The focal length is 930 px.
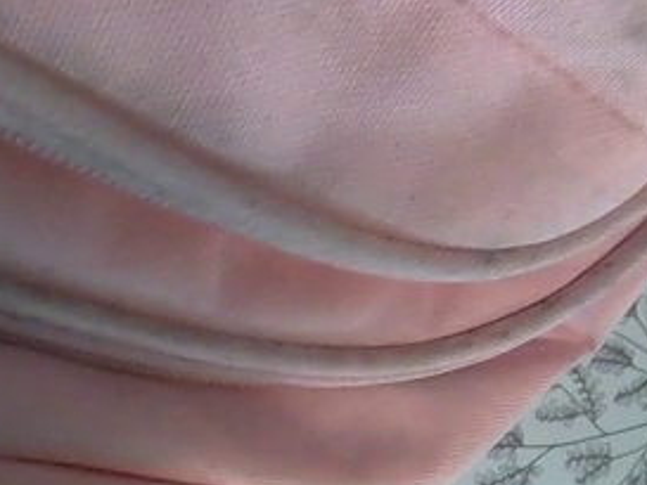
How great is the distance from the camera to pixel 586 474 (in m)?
0.283

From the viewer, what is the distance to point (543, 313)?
136 mm

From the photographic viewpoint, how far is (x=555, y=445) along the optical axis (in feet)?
0.900

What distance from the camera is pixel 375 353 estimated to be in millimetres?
124

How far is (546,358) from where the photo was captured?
0.149 metres

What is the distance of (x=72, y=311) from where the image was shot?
10.1 cm

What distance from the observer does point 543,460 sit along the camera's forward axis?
27.2 cm

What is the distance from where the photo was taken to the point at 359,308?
0.391 feet

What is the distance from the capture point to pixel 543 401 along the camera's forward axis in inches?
10.61
